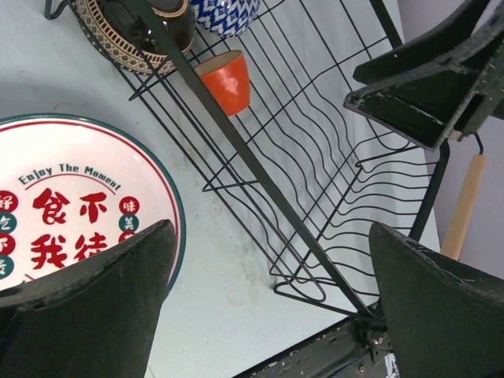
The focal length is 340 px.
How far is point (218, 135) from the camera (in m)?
0.413
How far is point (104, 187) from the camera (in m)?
0.309
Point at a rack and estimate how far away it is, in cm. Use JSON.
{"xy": [313, 173], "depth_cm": 51.3}
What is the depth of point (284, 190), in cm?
47.2
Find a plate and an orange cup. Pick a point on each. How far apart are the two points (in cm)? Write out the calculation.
Plate: at (55, 187), depth: about 28.4 cm
Orange cup: at (222, 72), depth: about 33.1 cm
Gap across the image: about 17.5 cm
Depth gap = 33.1 - 28.4 = 4.7 cm
Total distance = sqrt(gap across the image^2 + depth gap^2) = sqrt(17.5^2 + 4.7^2) = 18.1 cm
